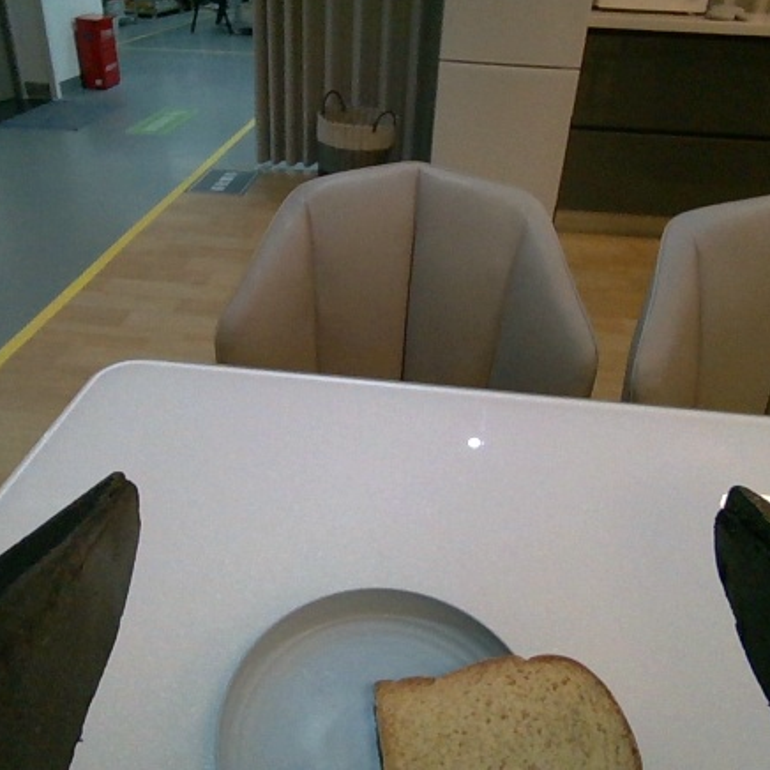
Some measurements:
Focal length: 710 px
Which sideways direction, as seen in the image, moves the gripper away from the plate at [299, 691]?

right

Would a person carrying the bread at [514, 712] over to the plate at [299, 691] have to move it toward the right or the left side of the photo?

left

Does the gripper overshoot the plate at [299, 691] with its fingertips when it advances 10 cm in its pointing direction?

no

